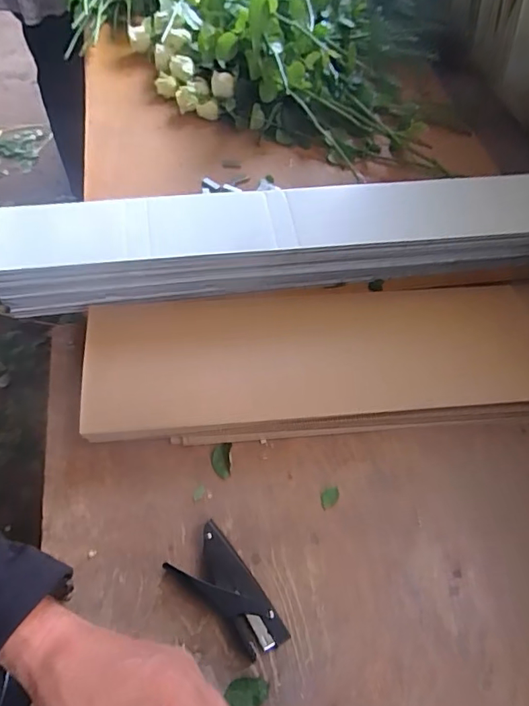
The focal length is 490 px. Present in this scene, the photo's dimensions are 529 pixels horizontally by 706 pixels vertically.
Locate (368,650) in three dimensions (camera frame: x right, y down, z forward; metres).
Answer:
(0.112, 0.323, 0.503)

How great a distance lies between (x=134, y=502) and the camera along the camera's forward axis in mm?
592

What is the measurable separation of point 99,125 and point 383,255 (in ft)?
2.198

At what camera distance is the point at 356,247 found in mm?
733

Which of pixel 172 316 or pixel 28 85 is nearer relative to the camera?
pixel 172 316

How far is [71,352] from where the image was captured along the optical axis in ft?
2.336

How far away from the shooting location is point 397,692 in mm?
477

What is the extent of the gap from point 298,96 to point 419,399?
2.213 ft

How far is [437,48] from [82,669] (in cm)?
143.3

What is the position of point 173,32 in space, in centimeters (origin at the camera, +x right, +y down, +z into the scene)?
(-18.2, -63.4, 107.4)

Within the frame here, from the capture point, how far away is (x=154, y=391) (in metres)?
0.657

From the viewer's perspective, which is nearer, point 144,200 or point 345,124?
point 144,200

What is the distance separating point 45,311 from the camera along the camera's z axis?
0.740 metres

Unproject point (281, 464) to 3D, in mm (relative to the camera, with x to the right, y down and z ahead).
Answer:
(23, 146, 625)

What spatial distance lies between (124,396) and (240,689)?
371 mm

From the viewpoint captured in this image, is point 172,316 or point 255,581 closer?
point 255,581

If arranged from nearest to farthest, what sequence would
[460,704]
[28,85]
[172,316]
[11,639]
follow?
1. [11,639]
2. [460,704]
3. [172,316]
4. [28,85]

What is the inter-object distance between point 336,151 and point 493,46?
0.488 meters

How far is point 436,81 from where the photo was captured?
4.015 ft

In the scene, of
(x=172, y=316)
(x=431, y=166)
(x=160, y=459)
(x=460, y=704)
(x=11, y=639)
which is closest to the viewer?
(x=11, y=639)

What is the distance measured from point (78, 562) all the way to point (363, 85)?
105.9 centimetres

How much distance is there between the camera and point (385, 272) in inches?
31.87

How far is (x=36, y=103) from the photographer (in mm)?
2369
